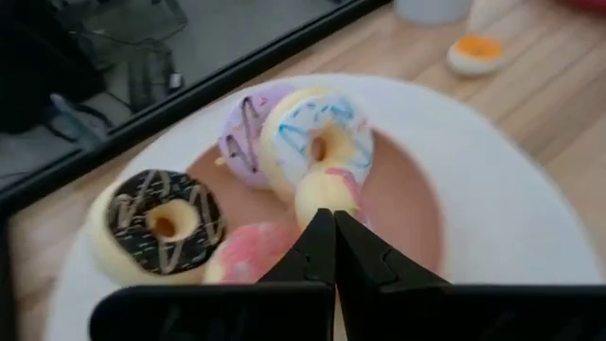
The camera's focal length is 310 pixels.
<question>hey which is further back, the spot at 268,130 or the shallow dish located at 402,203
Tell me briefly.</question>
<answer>I'd go with the shallow dish located at 402,203.</answer>
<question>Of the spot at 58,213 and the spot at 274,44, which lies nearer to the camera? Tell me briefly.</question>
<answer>The spot at 58,213.</answer>
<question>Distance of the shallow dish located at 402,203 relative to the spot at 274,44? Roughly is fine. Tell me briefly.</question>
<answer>approx 254 mm</answer>
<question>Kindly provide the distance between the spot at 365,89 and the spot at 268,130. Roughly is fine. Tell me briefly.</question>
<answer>The distance is about 166 mm.</answer>
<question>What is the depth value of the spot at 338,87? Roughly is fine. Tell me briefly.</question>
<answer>It's about 322 mm away.</answer>
